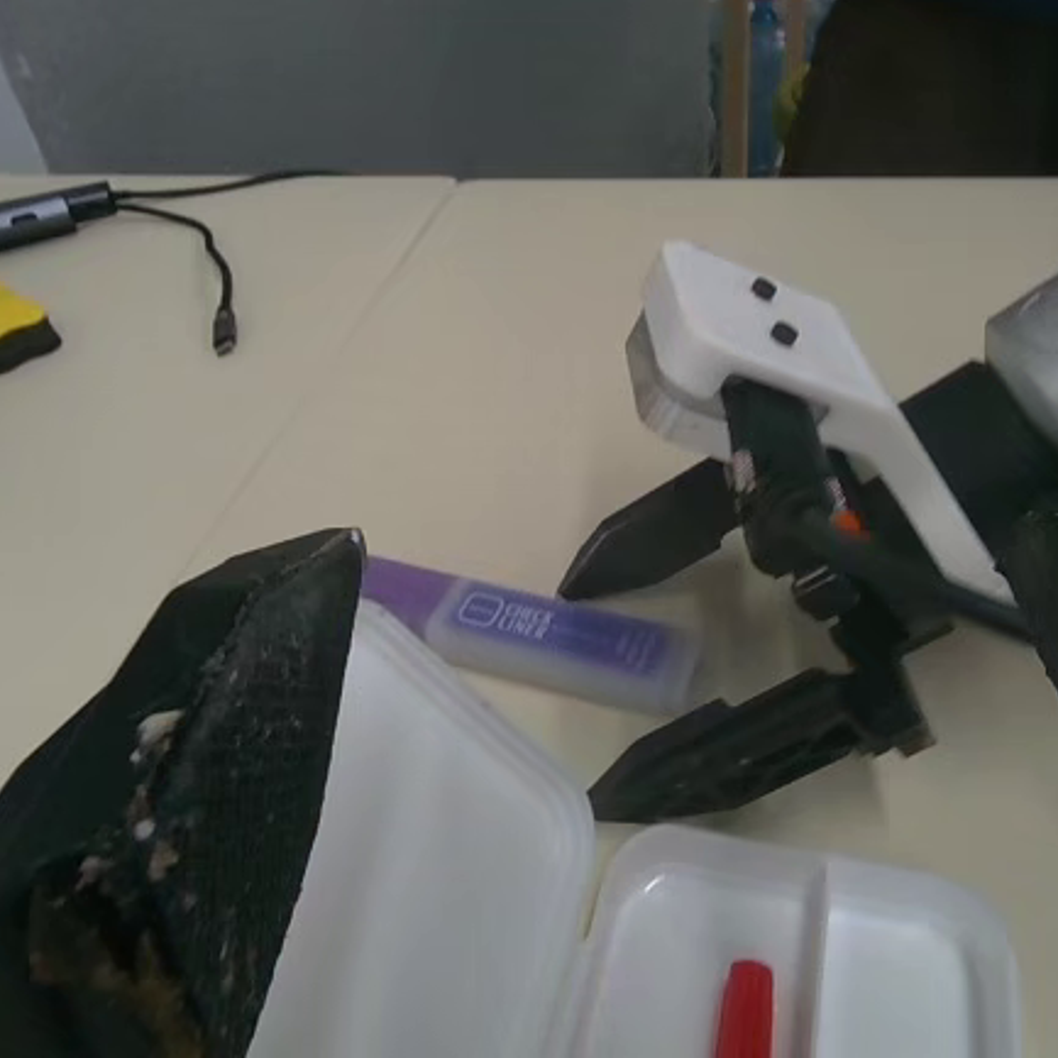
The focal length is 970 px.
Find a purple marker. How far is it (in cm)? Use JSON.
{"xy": [619, 660], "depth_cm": 27.6}
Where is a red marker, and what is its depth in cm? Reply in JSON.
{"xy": [748, 990], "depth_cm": 20.5}
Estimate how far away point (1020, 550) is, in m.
0.103
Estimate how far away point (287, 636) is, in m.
0.079
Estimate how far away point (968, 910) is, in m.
0.227
